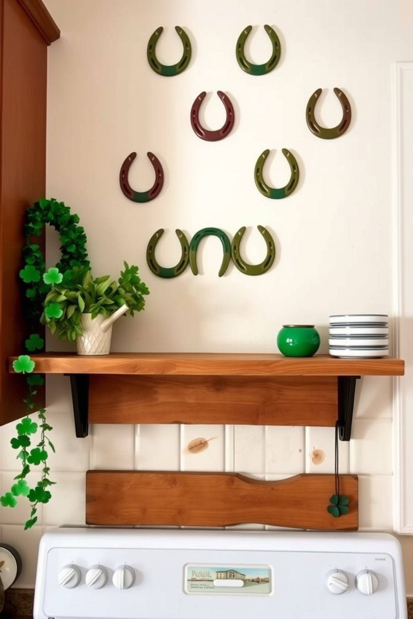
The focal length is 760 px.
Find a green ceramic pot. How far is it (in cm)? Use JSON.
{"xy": [298, 340], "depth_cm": 147.0}
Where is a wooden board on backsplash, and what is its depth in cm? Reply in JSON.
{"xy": [216, 500], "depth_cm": 158.1}
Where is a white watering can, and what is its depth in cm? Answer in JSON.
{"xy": [97, 332], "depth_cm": 148.5}
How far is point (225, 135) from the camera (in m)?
1.617
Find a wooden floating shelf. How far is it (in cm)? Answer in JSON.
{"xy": [216, 365], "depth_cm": 139.2}
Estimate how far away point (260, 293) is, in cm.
160.9
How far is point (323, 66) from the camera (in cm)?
161.2
